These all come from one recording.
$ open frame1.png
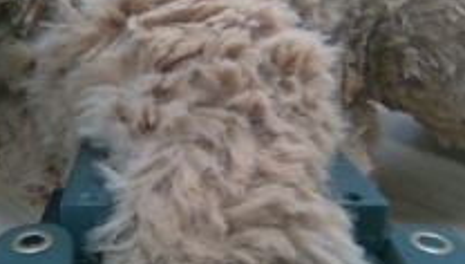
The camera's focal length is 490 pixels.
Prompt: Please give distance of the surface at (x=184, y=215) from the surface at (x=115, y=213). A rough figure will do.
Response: 11 mm

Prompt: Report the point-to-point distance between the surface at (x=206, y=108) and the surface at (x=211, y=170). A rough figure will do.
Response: 11 mm

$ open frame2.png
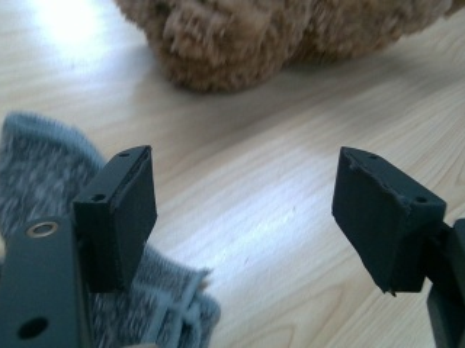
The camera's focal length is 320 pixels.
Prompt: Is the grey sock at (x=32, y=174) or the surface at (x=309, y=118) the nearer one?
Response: The grey sock at (x=32, y=174)

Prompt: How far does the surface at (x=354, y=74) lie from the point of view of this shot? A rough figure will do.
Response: 317 mm

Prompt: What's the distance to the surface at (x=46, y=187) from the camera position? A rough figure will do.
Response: 133 mm

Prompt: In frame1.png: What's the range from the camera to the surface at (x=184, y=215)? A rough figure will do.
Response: 70 mm

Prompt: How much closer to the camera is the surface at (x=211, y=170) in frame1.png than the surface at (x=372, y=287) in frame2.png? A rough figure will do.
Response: 110 mm

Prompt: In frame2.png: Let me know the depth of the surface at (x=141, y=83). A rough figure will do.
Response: 265 mm

